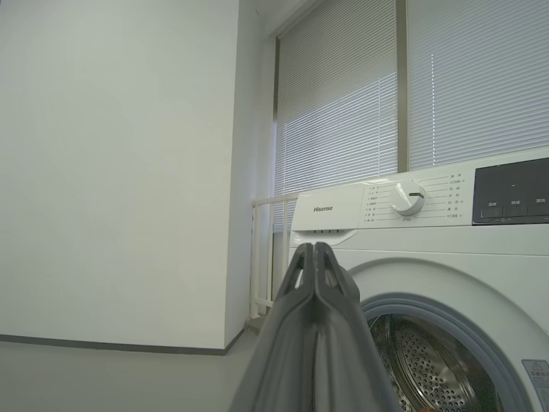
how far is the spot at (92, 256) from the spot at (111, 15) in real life 144.3 centimeters
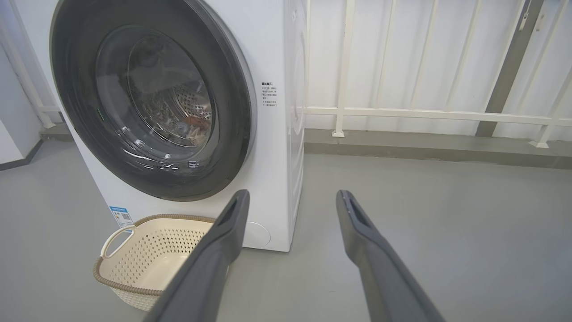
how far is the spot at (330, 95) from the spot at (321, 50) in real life 23.2 centimeters
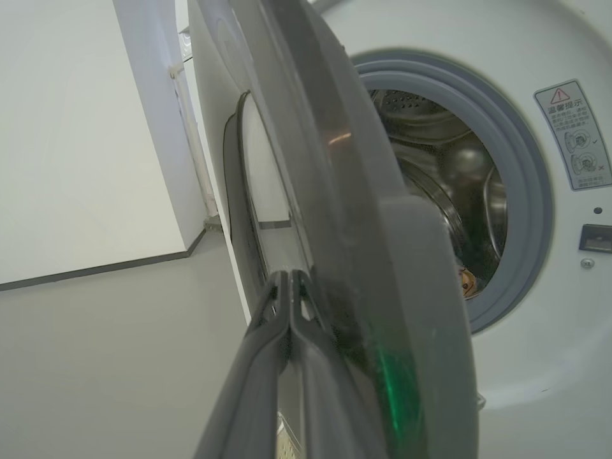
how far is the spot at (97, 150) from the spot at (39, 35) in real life 51.1 centimeters
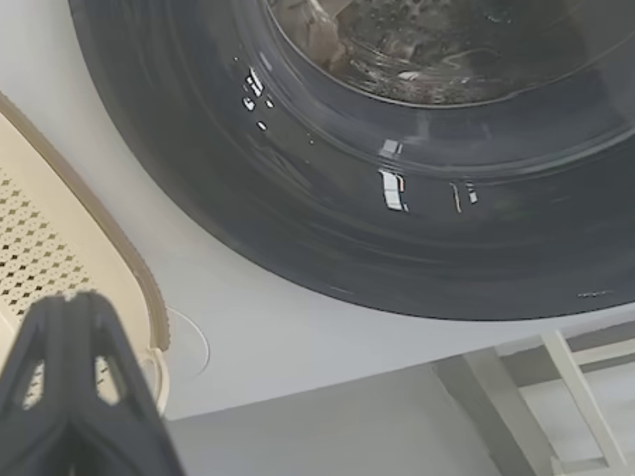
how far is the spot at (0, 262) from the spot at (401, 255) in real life 31.1 centimeters
